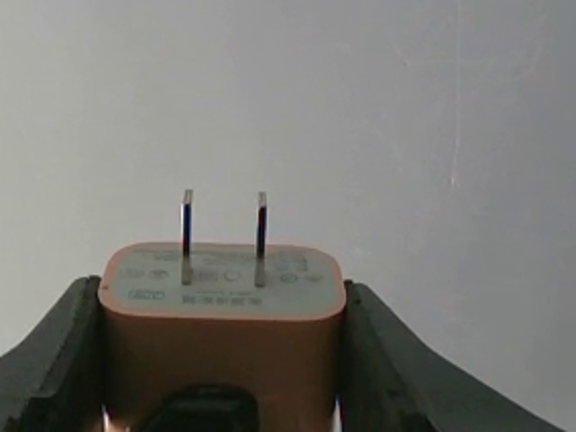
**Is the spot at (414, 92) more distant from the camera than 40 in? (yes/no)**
no

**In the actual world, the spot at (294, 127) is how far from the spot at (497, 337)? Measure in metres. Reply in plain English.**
In the real scene, the spot at (294, 127) and the spot at (497, 337) are separated by 0.249 m, point to point.

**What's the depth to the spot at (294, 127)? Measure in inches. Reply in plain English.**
From the lens, the spot at (294, 127) is about 26.5 in away.

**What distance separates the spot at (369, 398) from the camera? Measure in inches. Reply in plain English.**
From where the picture was taken, the spot at (369, 398) is about 4.6 in away.

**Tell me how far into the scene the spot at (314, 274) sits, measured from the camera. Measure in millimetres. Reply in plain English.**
Seen from the camera, the spot at (314, 274) lies at a depth of 143 mm.

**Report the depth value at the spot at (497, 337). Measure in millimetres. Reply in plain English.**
The camera is separated from the spot at (497, 337) by 693 mm.

